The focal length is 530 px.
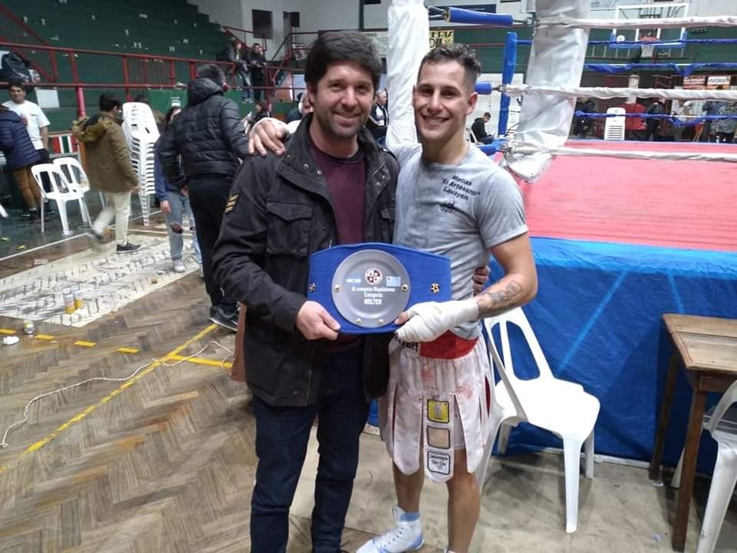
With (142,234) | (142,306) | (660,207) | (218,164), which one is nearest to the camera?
(660,207)

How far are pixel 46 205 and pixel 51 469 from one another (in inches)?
198

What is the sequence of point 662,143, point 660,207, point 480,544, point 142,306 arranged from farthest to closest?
point 662,143
point 142,306
point 660,207
point 480,544

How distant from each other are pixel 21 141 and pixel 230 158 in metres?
3.70

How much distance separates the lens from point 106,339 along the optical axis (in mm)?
3172

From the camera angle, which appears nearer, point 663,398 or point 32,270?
point 663,398

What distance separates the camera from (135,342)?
3139mm

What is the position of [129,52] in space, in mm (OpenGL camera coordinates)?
(-4797, 4496, -10719)

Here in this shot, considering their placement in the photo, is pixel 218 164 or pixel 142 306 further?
pixel 142 306

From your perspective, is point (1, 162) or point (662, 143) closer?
point (662, 143)

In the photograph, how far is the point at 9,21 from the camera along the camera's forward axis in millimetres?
8008

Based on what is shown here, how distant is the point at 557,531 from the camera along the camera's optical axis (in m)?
1.76

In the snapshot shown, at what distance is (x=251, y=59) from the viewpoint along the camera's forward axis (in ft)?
39.9

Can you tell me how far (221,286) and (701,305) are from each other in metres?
1.61

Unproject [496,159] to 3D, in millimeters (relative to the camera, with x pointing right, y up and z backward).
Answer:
(779, 715, -3264)

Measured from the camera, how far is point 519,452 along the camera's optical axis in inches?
84.2

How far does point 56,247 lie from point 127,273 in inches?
45.0

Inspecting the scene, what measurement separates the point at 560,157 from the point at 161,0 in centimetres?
1215

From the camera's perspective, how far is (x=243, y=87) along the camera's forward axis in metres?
9.01

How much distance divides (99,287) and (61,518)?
2.45 meters

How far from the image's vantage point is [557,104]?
7.35ft

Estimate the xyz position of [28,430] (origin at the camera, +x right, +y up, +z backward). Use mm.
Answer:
(-1472, -667, -2311)

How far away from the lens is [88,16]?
9922 millimetres
